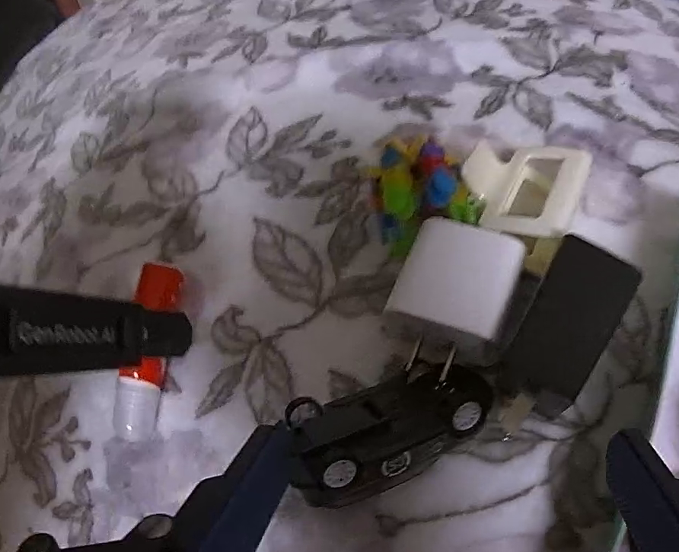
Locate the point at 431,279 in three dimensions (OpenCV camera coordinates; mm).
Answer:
(31, 1, 156)

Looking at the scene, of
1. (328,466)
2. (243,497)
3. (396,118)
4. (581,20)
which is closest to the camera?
(243,497)

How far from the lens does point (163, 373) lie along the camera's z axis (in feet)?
0.623

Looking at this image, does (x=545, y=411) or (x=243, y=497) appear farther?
(x=545, y=411)

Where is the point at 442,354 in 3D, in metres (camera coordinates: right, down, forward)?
(0.035, 0.027, 0.155)

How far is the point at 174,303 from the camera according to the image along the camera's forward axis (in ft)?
0.649

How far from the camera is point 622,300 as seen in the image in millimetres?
125

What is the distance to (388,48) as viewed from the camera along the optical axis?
0.848 ft

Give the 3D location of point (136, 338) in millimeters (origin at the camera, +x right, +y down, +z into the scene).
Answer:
(-77, 22, 163)

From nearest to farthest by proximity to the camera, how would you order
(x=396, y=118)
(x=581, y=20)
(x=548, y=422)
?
(x=548, y=422), (x=396, y=118), (x=581, y=20)

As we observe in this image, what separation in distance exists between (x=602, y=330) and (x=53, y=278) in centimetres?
27.8

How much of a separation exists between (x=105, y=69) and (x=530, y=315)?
0.423 m

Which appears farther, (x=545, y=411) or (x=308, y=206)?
(x=308, y=206)

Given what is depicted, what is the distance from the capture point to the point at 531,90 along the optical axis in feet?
0.762

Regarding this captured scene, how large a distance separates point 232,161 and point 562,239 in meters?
0.180

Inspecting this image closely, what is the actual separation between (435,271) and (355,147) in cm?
10.4

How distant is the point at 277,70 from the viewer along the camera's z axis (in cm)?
27.2

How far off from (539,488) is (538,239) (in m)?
0.089

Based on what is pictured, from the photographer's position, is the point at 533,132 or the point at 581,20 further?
the point at 581,20

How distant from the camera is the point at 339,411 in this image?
0.459ft

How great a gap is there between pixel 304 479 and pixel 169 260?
140mm

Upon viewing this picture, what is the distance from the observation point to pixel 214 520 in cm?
7.6

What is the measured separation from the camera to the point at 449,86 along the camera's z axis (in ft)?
0.812
